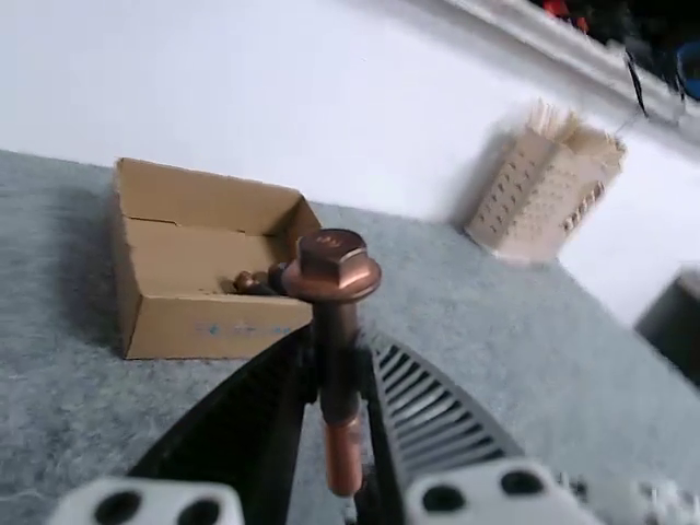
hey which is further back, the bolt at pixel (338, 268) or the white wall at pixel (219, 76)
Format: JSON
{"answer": "white wall"}
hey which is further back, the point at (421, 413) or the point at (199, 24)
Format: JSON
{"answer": "point at (199, 24)"}
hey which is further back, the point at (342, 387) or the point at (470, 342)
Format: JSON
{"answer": "point at (470, 342)"}
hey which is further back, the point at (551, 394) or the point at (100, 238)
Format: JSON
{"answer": "point at (551, 394)"}
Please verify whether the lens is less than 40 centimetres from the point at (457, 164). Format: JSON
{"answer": false}
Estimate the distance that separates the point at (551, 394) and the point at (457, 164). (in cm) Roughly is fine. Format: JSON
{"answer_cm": 31}
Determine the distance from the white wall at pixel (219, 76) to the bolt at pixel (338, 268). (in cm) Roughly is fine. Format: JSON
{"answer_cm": 38}
